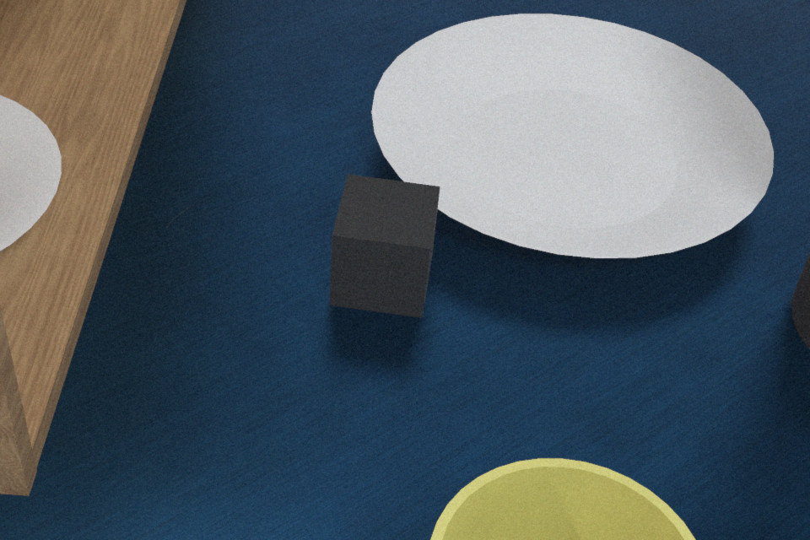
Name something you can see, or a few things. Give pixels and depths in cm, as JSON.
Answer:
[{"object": "plate", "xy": [574, 135], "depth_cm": 62.7}]

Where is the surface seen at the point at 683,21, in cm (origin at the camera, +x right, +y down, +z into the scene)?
(16.3, -14.6, 72.3)

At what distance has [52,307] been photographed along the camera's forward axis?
1.654ft

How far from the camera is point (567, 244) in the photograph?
0.546 meters

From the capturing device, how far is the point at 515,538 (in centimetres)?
37.2

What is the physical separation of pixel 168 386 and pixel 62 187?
12.3cm

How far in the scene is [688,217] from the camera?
573 mm

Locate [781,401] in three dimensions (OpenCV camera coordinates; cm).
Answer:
(15.6, 5.4, 51.0)

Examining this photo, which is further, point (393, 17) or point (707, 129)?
point (393, 17)

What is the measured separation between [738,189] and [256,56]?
10.42 inches

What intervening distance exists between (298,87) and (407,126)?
7.7 centimetres

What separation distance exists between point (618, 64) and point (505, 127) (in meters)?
0.080

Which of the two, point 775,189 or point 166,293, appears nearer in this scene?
point 166,293

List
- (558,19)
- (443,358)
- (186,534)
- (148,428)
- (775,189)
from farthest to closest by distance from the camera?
(558,19), (775,189), (443,358), (148,428), (186,534)

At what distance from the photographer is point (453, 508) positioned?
34.2 cm

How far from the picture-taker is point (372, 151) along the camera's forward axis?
0.612m

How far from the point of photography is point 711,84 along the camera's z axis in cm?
63.9

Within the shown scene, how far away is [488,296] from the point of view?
54.3 centimetres
